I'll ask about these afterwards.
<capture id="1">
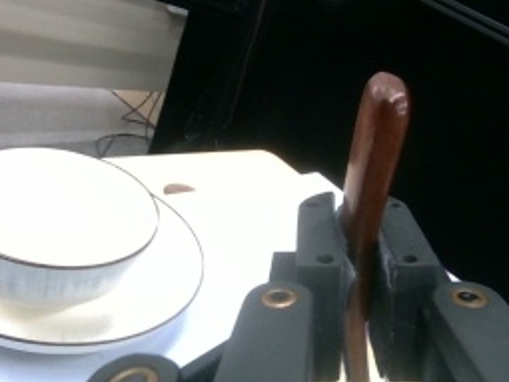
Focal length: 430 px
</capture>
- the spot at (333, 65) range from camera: 4.7 feet
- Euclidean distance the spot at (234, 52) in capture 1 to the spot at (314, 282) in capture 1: 4.9 feet
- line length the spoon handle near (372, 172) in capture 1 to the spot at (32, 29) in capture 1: 5.3 feet
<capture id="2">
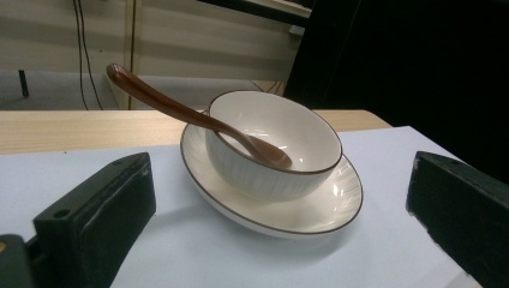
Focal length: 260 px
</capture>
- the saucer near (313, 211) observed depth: 0.8 feet
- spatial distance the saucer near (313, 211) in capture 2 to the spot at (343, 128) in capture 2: 0.9 feet
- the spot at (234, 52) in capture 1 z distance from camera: 4.9 feet
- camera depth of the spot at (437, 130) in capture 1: 4.0 feet
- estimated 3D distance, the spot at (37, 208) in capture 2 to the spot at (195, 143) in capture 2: 0.4 feet
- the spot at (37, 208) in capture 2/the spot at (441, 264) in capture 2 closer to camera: the spot at (37, 208) in capture 2
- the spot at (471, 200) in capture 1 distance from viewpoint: 3.9 feet
